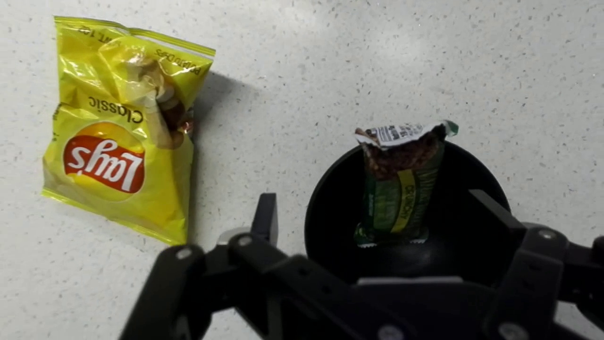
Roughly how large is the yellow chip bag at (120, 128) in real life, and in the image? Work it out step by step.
Real size ≈ 14.3 cm
Edge pixels: (107, 217), (136, 29)
Size in the image = √((136 − 107)² + (217 − 29)²) = 190 px
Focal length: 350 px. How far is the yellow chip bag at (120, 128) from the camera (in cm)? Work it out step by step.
Depth = focal length × real size / size in the image = 350 × 14.3 / 190 = 26.3 cm
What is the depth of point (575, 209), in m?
0.25
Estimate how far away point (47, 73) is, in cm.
28.9
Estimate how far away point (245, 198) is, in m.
0.28
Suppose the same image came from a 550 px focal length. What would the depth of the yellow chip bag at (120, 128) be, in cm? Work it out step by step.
Depth = focal length × real size / size in the image = 550 × 14.3 / 190 = 41.4 cm
